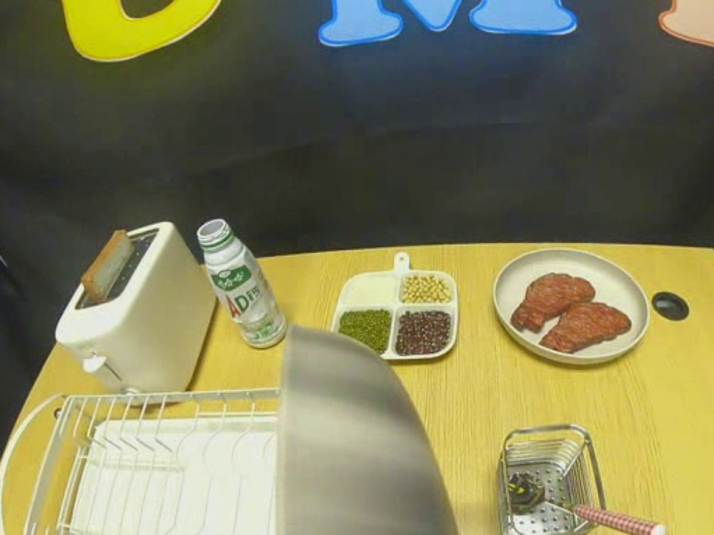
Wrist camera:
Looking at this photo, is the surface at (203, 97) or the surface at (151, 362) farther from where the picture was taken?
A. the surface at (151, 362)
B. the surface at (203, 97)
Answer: B
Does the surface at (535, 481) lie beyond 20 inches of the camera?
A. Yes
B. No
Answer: B
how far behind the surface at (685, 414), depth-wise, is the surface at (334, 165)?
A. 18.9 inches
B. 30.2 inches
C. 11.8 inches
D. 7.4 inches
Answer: C
